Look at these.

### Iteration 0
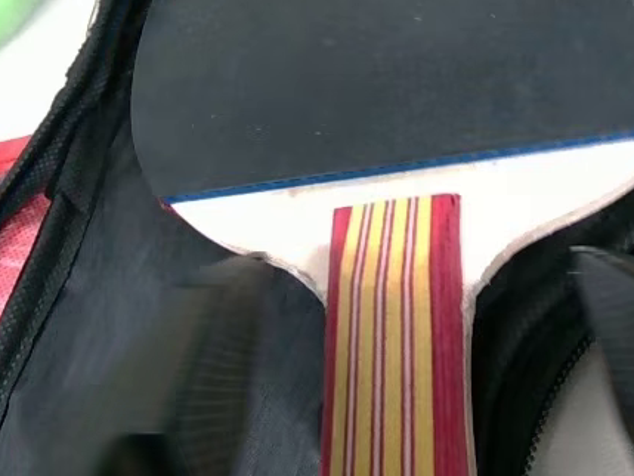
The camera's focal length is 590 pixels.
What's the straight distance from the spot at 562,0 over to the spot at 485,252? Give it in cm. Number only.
7.1
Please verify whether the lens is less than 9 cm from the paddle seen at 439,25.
No.

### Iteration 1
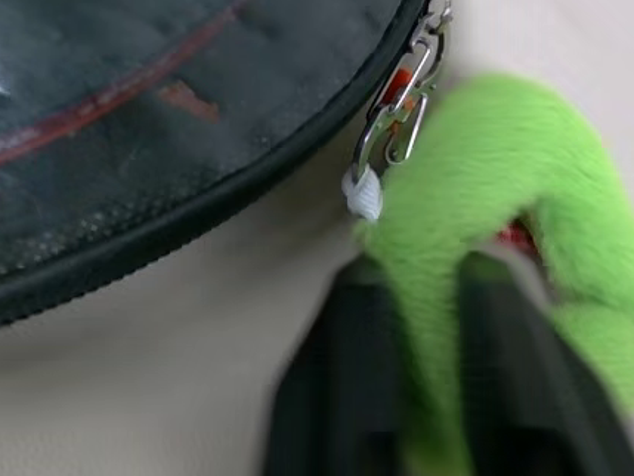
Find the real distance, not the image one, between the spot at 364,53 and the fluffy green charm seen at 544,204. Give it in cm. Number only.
4.2
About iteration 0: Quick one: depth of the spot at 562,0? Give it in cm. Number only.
14.0
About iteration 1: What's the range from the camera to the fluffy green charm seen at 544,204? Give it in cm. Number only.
10.1
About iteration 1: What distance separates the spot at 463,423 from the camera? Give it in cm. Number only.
7.3
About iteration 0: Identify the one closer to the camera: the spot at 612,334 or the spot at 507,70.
spot at 612,334
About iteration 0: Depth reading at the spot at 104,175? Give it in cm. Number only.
19.3
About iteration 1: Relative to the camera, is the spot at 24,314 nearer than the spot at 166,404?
Yes.
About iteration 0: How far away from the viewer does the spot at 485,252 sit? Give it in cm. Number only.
11.9
